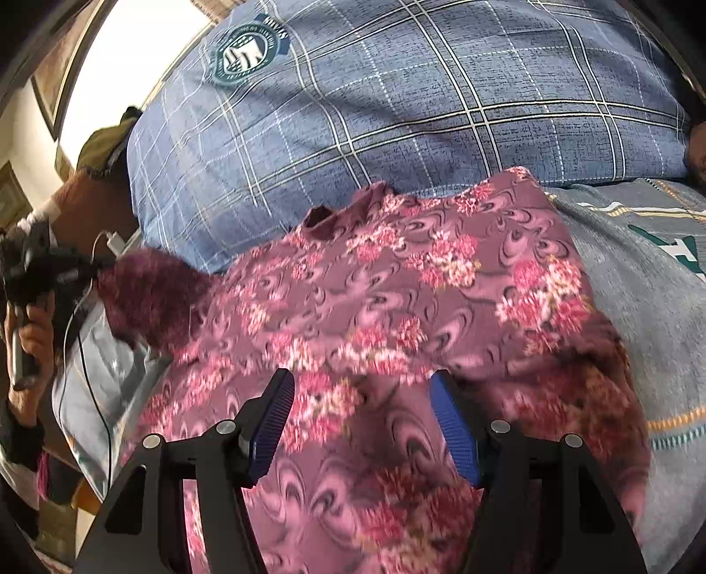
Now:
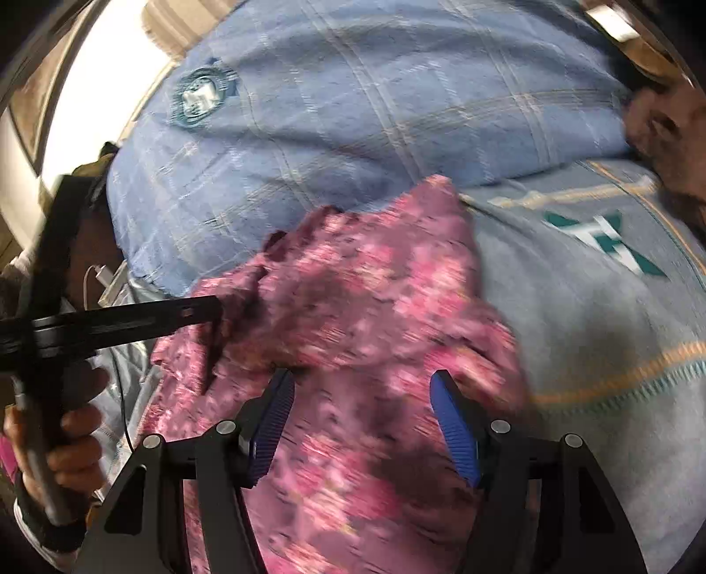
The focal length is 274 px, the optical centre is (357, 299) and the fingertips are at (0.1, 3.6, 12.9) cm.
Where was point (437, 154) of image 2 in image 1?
[515, 145]
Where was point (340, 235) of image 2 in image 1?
[404, 218]
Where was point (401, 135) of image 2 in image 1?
[478, 118]
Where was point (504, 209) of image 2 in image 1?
[599, 215]
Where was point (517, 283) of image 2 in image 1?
[624, 298]
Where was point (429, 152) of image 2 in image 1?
[506, 142]
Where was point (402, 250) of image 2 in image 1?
[491, 242]
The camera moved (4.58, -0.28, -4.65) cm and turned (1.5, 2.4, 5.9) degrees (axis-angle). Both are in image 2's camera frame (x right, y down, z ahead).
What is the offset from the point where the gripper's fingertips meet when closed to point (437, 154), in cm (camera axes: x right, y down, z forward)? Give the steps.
Same point in image 1: (515, 145)
Lens distortion: too large to triangulate
Estimated depth ≈ 26.5 cm
Right of the camera ≈ 8.9 cm
Down from the camera ≈ -16.2 cm
Offset = (right, down, depth) - fingertips = (8.9, -16.2, 26.5) - (0.1, 3.6, 12.9) = (8.8, -19.8, 13.6) cm
If I closed now, would that point be between the fingertips? no
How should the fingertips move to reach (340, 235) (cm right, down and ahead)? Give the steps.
Same point in image 1: (404, 218)
Lens distortion: small
With the camera's turn undone = (404, 218) rotated by (-1.5, -2.4, -5.9) degrees = (384, 222)
Parallax in x = 384 - 340 = 44 px
Pixels from centre = 384 - 357 = 27 px
Depth = (focal length × move right - pixels from centre × move ahead) / parallax = (274 × 4.58 - 27 × (-4.65)) / 44 = (1254.92 - (-125.55)) / 44 = 1380.47 / 44 = 31.4 cm
Right of the camera ≈ -1.9 cm
Down from the camera ≈ -7.6 cm
Offset = (right, down, depth) - fingertips = (-1.9, -7.6, 31.4) - (0.1, 3.6, 12.9) = (-2.0, -11.2, 18.5) cm
If I closed now, would that point be between the fingertips? no
